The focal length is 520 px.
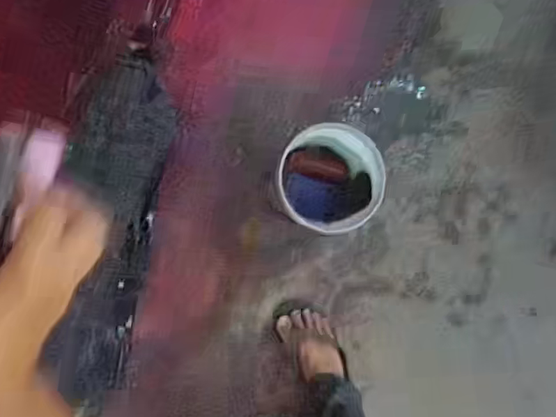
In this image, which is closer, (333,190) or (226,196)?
(333,190)

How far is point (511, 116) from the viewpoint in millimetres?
1076

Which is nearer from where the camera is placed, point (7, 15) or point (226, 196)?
point (7, 15)

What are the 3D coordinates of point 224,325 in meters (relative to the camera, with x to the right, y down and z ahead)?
(-0.110, 0.242, 1.079)

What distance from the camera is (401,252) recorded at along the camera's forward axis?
107.8 cm

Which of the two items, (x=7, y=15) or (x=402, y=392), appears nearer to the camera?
(x=7, y=15)

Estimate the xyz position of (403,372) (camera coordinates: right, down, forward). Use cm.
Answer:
(25.8, 33.8, 107.9)

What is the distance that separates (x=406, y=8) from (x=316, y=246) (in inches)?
20.39

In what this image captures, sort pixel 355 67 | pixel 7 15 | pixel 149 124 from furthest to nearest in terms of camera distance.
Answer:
1. pixel 355 67
2. pixel 149 124
3. pixel 7 15

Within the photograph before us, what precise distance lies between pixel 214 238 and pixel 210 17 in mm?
468

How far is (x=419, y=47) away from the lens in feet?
3.574

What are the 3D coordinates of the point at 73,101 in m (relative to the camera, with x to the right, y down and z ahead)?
(-0.286, -0.150, 0.732)

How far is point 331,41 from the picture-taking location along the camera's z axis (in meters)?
1.097

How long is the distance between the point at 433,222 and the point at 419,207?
0.179ft

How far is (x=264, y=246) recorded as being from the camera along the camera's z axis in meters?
1.083

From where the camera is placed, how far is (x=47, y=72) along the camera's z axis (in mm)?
702

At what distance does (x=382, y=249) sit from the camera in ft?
3.568

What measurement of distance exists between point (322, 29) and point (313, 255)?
0.473 m

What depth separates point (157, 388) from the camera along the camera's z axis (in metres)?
1.075

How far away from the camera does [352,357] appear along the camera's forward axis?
1.083 meters

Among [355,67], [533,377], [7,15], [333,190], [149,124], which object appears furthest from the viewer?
[533,377]

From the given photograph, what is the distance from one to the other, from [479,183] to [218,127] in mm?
562

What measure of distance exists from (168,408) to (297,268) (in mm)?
384
